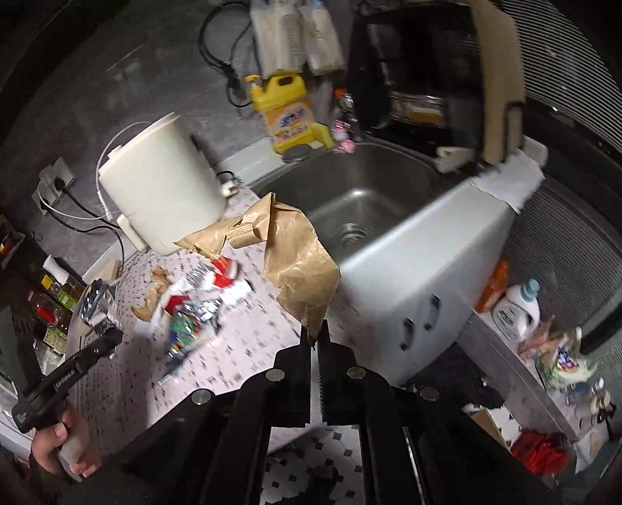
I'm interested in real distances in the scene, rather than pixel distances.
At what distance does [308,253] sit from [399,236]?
0.749ft

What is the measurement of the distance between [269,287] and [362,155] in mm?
419

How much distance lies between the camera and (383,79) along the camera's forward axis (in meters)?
0.463

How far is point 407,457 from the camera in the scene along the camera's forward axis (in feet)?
0.136

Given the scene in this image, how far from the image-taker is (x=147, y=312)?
33.3 cm

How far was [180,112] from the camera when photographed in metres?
0.448

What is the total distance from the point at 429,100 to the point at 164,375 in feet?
2.148

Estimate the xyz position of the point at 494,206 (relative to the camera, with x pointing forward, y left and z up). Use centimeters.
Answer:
(28.8, -29.1, 9.4)

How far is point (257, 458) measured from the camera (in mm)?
45

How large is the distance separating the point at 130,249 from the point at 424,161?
0.801 metres

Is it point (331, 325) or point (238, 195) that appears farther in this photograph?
point (238, 195)

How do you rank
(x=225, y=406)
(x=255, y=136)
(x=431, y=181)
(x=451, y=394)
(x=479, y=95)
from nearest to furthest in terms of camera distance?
(x=225, y=406)
(x=479, y=95)
(x=431, y=181)
(x=255, y=136)
(x=451, y=394)

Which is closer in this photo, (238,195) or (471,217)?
(471,217)

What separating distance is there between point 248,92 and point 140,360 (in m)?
0.652

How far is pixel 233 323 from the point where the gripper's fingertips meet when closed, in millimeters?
204

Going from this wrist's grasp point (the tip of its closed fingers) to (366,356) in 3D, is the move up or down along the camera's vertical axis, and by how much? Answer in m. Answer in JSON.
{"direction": "down", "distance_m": 0.082}

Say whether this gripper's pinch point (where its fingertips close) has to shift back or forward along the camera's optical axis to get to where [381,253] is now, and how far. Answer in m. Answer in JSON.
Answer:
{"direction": "forward", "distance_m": 0.169}

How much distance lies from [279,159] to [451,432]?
2.154ft

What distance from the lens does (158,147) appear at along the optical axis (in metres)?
0.309

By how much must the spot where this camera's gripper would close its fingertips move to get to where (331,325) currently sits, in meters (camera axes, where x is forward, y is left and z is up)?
(0.128, -0.021, -0.030)

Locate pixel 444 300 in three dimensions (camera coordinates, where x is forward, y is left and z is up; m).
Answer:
(0.384, -0.243, -0.062)

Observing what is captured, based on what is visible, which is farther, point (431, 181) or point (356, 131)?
point (356, 131)

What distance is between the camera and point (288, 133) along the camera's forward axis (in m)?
0.557

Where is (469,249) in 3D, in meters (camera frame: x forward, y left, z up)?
(0.271, -0.214, 0.021)

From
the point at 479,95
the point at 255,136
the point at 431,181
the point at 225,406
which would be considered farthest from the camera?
the point at 255,136

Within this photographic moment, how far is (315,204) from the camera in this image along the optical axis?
1.990 ft

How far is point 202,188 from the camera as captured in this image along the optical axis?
412mm
